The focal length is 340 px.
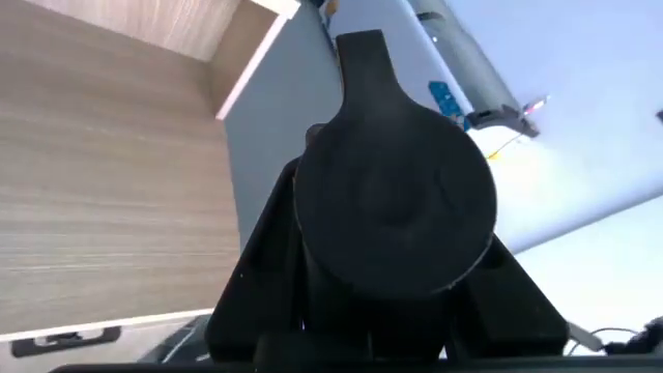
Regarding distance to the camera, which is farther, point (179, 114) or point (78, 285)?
point (179, 114)

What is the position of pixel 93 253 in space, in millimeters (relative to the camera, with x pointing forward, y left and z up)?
(392, 279, -80)

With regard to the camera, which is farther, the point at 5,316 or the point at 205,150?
the point at 205,150

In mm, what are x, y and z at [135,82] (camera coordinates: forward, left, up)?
(546, 319, 169)

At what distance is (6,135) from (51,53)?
0.157 m

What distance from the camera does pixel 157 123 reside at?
0.537 m

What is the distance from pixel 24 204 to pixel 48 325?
138mm

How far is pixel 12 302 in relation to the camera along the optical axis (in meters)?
0.328

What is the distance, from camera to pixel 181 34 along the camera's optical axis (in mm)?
564

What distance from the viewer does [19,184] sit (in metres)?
0.378

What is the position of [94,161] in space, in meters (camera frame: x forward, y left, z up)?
(0.445, 0.314, 0.032)

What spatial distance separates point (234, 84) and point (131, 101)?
16.3 centimetres

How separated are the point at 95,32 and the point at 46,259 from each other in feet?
1.244

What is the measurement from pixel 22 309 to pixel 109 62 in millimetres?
381

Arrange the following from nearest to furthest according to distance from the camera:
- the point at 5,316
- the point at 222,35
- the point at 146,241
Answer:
1. the point at 5,316
2. the point at 146,241
3. the point at 222,35

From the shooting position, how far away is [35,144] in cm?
40.8

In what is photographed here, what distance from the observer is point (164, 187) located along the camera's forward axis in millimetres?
491

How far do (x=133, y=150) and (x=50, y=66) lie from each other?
0.523 ft

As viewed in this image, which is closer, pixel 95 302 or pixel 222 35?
pixel 95 302

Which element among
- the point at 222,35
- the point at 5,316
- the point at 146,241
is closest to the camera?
the point at 5,316

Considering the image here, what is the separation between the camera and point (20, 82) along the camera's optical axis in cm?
43.3

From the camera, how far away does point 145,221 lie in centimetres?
45.0

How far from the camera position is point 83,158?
1.435 feet
